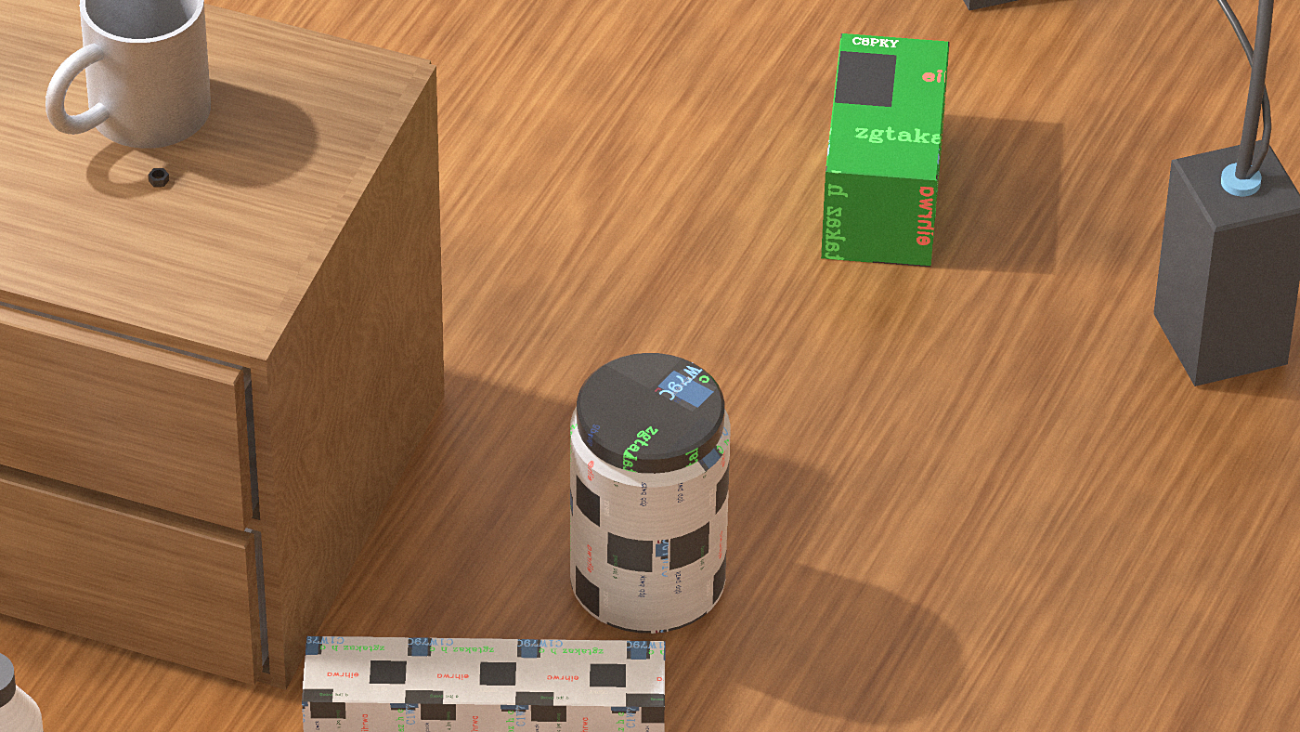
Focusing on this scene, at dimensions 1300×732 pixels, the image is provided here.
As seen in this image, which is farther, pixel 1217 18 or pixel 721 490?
pixel 1217 18

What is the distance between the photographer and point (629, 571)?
9.133ft

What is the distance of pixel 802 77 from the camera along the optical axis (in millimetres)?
3150

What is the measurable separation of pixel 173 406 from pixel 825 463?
44.9 centimetres

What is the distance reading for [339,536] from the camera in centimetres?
281.8

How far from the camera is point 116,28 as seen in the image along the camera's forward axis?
273.4 cm

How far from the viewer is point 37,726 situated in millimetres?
2650

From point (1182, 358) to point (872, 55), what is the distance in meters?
0.269

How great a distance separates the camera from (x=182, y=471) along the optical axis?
105.33 inches

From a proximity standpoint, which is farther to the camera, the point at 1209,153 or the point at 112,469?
the point at 1209,153

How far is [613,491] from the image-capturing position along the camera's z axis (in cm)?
274.3

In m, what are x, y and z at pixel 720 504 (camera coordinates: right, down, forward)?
(0.038, 0.076, 2.777)

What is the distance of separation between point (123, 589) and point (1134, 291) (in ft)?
2.145

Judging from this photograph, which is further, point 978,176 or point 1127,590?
point 978,176

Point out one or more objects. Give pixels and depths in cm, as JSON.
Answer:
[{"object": "nut", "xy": [157, 174], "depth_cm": 270.3}]

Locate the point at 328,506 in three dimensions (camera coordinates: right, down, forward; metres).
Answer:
(-0.177, 0.077, 2.783)

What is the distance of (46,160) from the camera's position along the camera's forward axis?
2.713 m

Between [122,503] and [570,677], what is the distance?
261 mm
